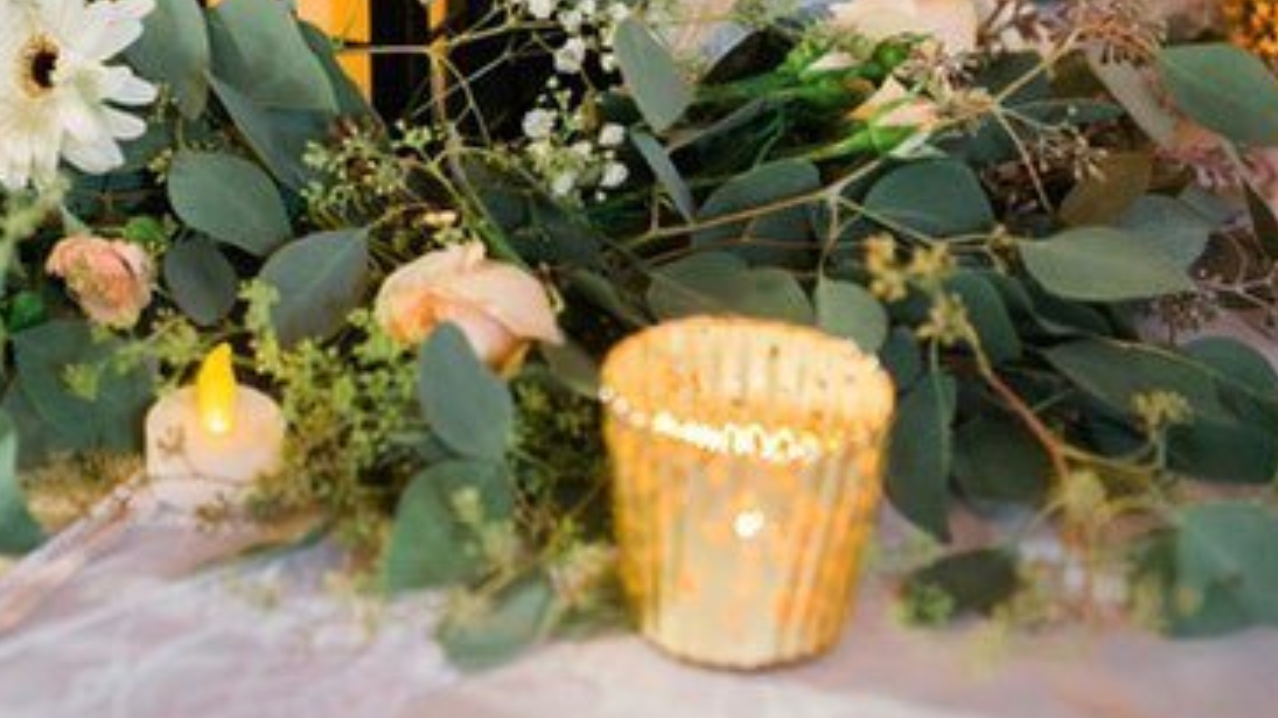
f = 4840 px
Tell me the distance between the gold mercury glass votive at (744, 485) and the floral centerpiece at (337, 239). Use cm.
Approx. 15 cm.
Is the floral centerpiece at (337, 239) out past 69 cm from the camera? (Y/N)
Y.
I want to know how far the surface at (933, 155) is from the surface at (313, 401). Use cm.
Approx. 18 cm.
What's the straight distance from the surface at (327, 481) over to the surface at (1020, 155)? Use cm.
Approx. 21 cm.
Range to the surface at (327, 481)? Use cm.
Approx. 121 cm.
